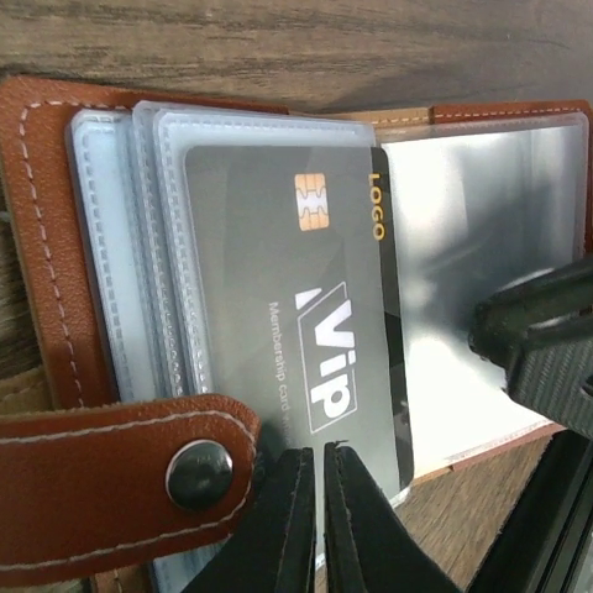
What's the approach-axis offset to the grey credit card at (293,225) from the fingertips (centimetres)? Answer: Approx. 1.9 cm.
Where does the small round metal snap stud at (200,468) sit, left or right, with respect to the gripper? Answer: Left.
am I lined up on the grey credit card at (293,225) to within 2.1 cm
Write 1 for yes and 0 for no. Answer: 0
